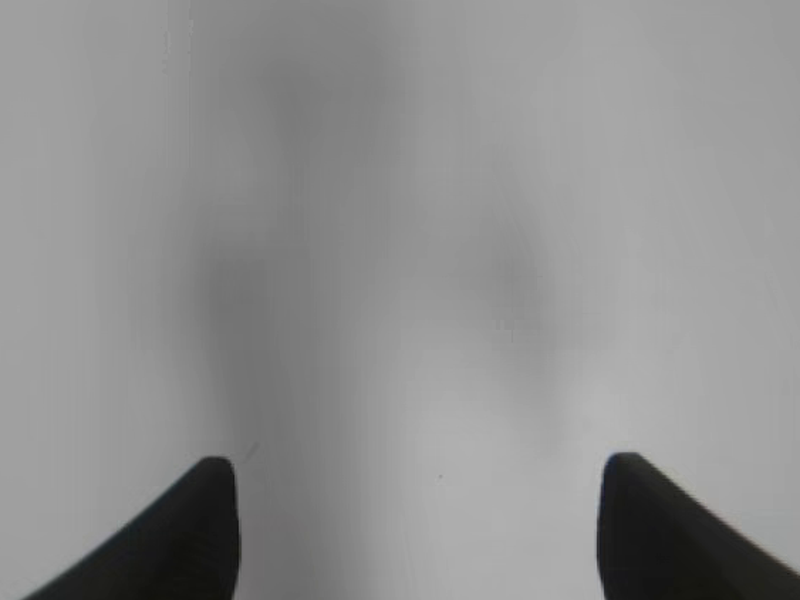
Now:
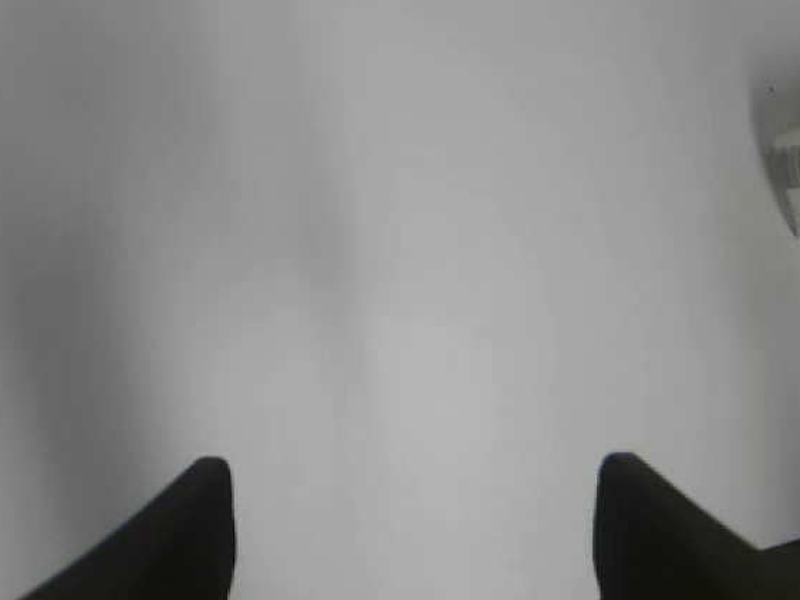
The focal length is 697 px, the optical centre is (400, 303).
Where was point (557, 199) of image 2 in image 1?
out of view
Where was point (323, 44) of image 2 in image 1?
[558, 199]
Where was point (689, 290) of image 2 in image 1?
out of view
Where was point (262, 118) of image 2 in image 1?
[470, 293]
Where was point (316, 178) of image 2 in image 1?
[537, 373]
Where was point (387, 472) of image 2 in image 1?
out of view
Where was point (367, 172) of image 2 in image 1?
[609, 369]
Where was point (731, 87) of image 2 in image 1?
out of view
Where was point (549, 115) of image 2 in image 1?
out of view
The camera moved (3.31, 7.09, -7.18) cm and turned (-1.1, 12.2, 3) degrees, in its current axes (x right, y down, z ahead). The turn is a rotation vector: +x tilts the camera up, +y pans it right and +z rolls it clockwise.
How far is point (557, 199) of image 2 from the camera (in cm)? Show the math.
Match in image 1: out of view, so can't triangulate
Estimated depth ~ 30.7 cm
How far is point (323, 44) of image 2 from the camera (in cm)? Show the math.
Match in image 1: (558, 199)
Lens distortion: small
Without the rotation = (558, 199) rotated by (1.1, -12.2, -3) degrees = (401, 184)
Disparity in y = 184 - 44 = 140 px
Pixels from centre = 184 - 303 = -119 px
Depth = (focal length * move down - pixels from centre * move ahead) / disparity = (697 * 7.09 - (-119) * (-7.18)) / 140 = (4941.73 - 854.42) / 140 = 4087.31 / 140 = 29.2 cm
